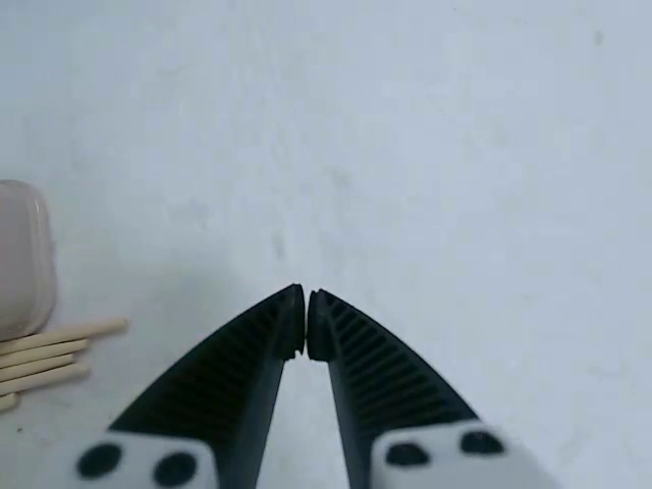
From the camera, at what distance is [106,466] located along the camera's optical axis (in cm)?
7.2

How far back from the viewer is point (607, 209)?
0.20 meters

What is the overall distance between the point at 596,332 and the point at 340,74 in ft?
0.52

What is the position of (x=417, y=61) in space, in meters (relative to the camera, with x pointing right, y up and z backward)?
(0.045, 0.081, -0.214)

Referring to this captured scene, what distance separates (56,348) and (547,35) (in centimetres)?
26.1

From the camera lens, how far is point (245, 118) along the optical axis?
216 millimetres

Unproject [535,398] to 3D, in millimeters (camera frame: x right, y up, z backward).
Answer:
(89, -67, -192)

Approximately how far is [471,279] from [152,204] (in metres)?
0.15

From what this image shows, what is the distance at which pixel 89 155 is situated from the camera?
0.22 m

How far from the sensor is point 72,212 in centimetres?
21.6

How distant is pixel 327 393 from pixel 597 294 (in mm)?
121

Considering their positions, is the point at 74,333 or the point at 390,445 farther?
the point at 74,333

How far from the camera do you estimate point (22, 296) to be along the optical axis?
194 millimetres

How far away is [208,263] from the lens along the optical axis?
8.19 inches

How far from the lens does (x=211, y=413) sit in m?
0.09

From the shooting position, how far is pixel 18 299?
191 mm

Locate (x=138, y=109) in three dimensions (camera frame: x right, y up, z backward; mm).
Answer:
(-86, 61, -220)

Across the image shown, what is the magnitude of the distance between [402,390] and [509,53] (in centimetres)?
18.0

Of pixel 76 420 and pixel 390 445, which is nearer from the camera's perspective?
pixel 390 445

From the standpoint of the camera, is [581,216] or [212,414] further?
[581,216]

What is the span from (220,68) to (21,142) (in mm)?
101
